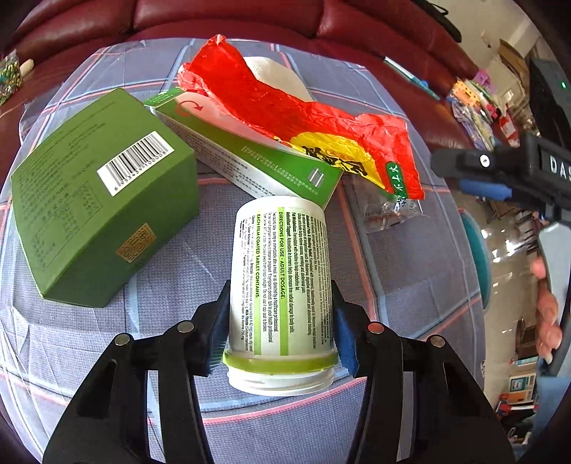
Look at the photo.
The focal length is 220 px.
Tell me if the surface at (190, 311) is nearer to the camera than 60 mm.

no

If you stretched a string from the surface at (261, 207) straight to the surface at (190, 311), how long would it be? A rough figure will do.

~74 mm

How much distance separates the camera from the surface at (148, 185)? A rough figure will do.

~76 mm

What distance is the surface at (261, 207) from the camera at? A rough figure will do.

~102 mm

Can you tell if the surface at (167, 307) is closer to the camera than the surface at (389, 89)?

yes

What's the camera depth reading for the surface at (158, 213)? A rough figure will do.

~94 mm

Estimate the camera's range to the surface at (391, 333). A rough figure will do.

~69 mm

Using depth, how far is the surface at (167, 307) from the surface at (158, 213)? A rough figure will do.

~57 mm

